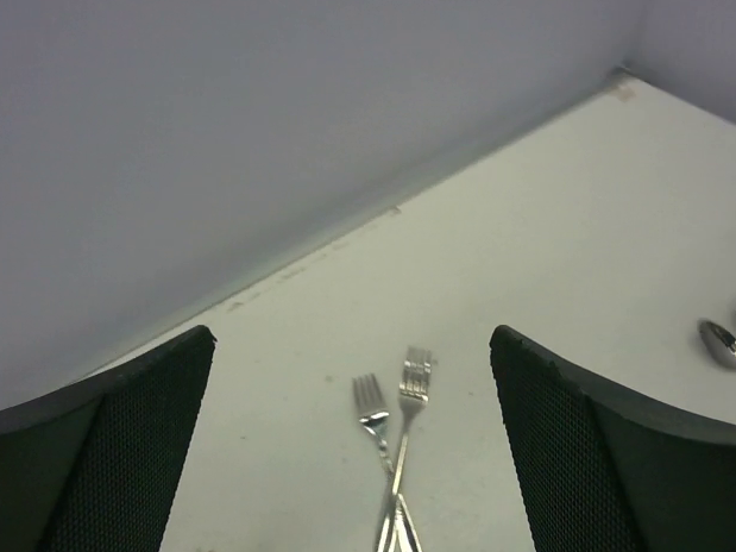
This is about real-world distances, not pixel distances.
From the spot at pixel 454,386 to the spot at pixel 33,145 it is 0.420 meters.
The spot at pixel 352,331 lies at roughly 0.499 meters from the camera.
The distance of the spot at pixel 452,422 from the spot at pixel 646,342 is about 0.207 meters.
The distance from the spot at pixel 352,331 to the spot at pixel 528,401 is 0.389 meters.
